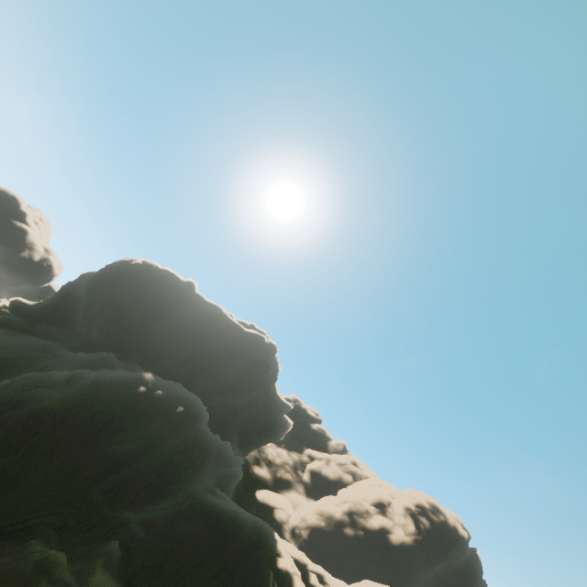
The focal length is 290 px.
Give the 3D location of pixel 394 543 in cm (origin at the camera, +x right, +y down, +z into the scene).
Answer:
(2391, 5897, 6925)

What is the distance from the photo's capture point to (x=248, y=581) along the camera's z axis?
87.1ft

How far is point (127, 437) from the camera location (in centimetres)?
2694

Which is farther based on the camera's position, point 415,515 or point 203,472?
point 415,515

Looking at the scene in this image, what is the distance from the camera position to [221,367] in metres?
49.9

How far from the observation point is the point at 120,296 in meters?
49.6

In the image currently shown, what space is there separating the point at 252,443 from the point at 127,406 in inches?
1627

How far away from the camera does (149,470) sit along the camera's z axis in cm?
2656

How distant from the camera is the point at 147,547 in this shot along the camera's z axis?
83.6 ft

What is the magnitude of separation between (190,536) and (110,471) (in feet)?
30.7

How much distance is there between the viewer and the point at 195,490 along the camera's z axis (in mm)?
30875

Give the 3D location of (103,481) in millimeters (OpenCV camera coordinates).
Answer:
(-16484, 16326, 25422)

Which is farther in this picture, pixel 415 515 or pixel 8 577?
pixel 415 515

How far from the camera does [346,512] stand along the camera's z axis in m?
76.9

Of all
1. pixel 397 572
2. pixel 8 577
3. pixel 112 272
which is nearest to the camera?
pixel 8 577

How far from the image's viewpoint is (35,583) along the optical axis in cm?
1689

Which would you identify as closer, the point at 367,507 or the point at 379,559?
the point at 379,559

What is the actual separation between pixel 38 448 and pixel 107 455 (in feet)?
17.4

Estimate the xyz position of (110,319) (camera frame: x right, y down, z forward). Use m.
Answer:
(-29.20, 4.17, 46.84)

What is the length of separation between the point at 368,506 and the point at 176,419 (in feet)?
240

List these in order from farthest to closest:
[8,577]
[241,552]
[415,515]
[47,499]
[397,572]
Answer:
[415,515] > [397,572] > [241,552] > [47,499] > [8,577]

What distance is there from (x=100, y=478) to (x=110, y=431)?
4071 mm

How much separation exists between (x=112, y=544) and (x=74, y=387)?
506 inches
